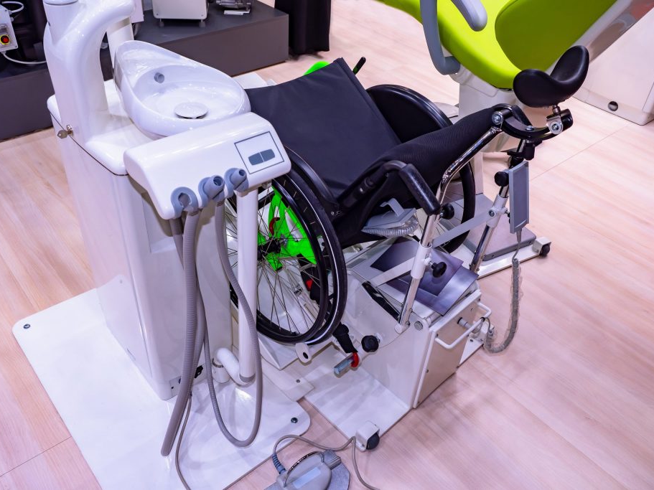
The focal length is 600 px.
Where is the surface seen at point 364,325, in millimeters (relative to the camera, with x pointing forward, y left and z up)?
(1581, -99, -212)

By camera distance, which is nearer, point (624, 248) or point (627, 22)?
point (627, 22)

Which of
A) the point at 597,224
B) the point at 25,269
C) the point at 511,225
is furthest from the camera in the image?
the point at 597,224

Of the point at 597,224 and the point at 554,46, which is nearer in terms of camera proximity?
the point at 554,46

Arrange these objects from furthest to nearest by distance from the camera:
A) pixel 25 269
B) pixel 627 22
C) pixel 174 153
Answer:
1. pixel 25 269
2. pixel 627 22
3. pixel 174 153

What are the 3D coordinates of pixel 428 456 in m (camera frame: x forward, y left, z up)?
(1.51, -0.26, -0.53)

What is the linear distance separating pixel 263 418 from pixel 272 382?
0.12 meters

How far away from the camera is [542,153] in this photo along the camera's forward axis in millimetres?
2681

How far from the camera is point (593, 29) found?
5.02ft

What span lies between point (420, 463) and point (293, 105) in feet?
3.20

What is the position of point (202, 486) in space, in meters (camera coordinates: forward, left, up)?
(1.40, 0.29, -0.56)

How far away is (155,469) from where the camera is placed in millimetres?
1416

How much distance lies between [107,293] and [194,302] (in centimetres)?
51

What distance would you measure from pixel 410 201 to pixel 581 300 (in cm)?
92

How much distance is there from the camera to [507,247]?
209cm

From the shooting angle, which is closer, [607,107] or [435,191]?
[435,191]

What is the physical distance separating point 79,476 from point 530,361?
1.26 meters

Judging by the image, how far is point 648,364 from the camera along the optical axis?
1.79 metres

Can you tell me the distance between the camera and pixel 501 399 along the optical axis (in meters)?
1.66

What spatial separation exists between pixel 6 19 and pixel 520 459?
2.30 metres

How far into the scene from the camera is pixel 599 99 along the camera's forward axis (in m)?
3.08

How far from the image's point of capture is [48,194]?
2.21m

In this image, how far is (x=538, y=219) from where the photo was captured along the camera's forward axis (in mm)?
2301
